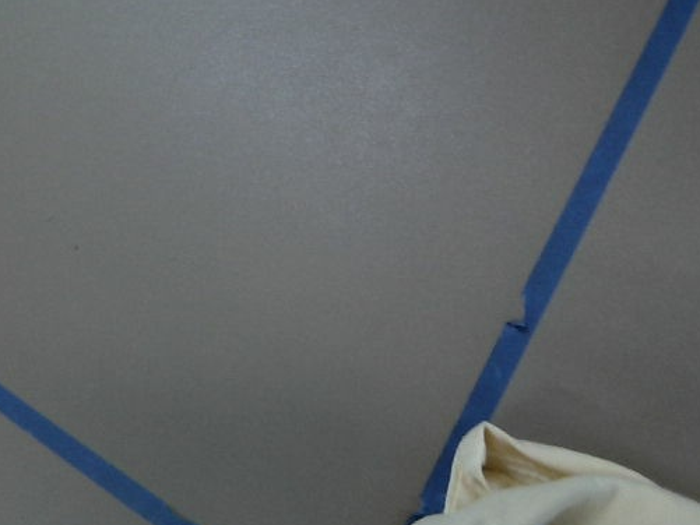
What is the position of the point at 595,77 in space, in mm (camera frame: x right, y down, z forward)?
(88, -66, 230)

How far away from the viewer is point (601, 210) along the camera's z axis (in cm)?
22.0

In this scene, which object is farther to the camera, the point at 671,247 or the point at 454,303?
the point at 454,303

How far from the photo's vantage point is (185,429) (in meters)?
0.26

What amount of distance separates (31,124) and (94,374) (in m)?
0.13

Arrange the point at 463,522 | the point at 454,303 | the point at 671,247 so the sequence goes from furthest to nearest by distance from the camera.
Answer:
the point at 454,303
the point at 671,247
the point at 463,522

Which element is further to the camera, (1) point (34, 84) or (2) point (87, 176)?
(1) point (34, 84)

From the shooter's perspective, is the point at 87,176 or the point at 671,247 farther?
the point at 87,176

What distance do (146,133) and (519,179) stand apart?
165mm

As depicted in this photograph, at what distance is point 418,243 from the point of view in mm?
241

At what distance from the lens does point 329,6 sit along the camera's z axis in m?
0.27

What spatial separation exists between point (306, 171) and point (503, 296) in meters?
0.09

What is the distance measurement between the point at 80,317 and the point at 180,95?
107mm

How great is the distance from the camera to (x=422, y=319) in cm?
23.5

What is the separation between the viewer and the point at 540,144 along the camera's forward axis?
23.2 cm

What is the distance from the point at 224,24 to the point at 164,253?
0.341 feet

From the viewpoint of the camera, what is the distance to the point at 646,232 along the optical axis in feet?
0.70

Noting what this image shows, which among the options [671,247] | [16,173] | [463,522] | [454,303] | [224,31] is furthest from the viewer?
[16,173]

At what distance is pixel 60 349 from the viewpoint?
0.937 ft

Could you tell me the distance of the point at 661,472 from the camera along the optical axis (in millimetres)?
201

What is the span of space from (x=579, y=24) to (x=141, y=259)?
19.8cm

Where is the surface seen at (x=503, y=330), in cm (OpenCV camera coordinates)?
(5.4, 2.4, 22.5)

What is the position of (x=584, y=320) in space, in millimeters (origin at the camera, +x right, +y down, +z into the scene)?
(80, 20, 216)
